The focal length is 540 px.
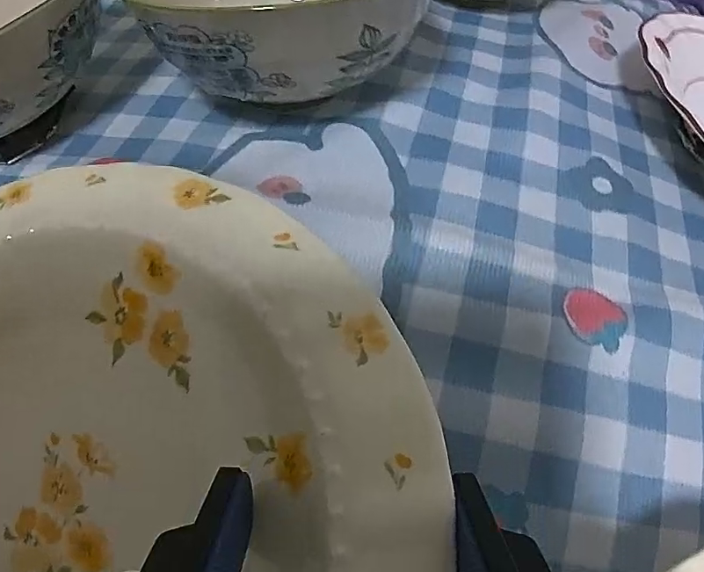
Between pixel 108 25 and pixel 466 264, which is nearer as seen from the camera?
pixel 466 264

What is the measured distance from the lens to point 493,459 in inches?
5.45

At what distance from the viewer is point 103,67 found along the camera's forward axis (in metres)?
0.24

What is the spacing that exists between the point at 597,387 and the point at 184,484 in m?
0.12

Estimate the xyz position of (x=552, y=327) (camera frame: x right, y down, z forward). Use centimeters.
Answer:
(6.3, 1.2, 16.1)

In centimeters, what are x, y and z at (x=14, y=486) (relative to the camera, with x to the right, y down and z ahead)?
(-9.7, 5.5, 12.6)

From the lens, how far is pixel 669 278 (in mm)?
173

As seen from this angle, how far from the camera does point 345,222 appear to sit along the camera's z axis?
18.2 cm

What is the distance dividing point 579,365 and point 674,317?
45 mm

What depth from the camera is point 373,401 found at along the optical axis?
11.2cm

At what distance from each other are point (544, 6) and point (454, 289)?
219 mm

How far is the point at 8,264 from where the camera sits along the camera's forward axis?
0.456ft

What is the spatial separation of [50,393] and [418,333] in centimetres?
11.1

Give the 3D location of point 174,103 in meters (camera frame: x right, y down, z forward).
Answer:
(-0.078, -0.083, 0.223)

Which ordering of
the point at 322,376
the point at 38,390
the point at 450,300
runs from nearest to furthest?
the point at 322,376, the point at 38,390, the point at 450,300

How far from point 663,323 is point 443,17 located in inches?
7.76

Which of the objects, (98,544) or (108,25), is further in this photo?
(108,25)

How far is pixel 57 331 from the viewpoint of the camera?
0.466ft

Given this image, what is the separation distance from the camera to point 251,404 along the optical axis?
12.4 cm

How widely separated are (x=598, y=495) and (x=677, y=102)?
156 mm

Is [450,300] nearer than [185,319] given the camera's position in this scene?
No

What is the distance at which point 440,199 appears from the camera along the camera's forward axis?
0.19 m

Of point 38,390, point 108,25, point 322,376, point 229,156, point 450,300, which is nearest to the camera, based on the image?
point 322,376
